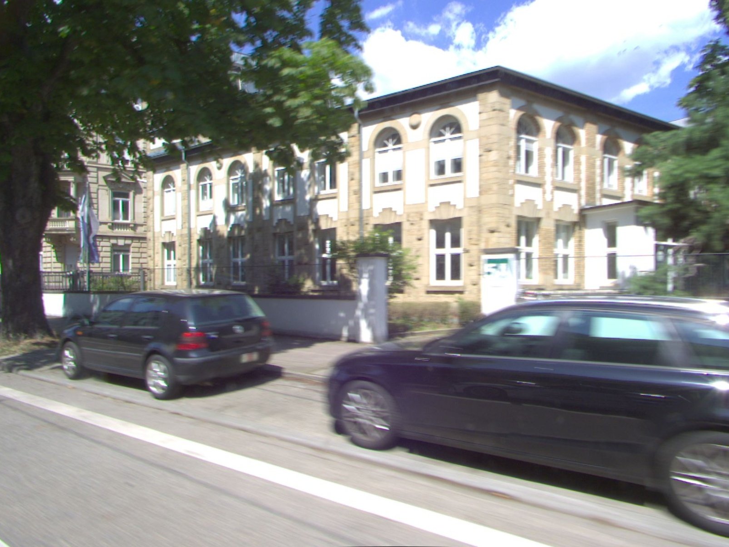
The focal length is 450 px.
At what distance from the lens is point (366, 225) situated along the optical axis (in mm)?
17558

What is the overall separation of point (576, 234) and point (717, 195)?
25.0 feet

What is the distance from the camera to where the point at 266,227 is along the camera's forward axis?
20.8 meters

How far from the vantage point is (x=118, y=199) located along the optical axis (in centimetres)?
3412

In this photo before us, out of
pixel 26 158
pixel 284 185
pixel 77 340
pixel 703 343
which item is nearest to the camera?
pixel 703 343

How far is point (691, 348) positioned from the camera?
2918mm

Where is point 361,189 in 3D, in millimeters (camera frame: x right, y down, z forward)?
(-116, -3187, 17753)

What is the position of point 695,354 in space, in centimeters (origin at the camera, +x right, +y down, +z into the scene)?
(228, 54, 294)

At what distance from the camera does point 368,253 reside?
10921mm

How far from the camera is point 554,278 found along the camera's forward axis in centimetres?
1578

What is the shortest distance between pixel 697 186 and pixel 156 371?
1156 centimetres

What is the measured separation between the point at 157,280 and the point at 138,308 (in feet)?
67.3

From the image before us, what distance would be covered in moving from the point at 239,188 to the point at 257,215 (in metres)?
2.08

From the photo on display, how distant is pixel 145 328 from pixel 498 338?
4916 mm

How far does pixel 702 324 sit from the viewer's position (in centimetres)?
294

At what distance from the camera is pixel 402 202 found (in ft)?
54.8

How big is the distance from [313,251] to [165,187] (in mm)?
11637

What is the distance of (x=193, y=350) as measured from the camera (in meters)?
6.12

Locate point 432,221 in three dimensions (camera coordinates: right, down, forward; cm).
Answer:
(248, -180, 1613)

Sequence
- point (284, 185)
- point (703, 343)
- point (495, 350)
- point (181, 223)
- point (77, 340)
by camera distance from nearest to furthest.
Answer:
point (703, 343) < point (495, 350) < point (77, 340) < point (284, 185) < point (181, 223)

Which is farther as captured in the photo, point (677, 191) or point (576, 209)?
point (576, 209)

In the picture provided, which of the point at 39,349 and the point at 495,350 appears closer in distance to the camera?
the point at 495,350
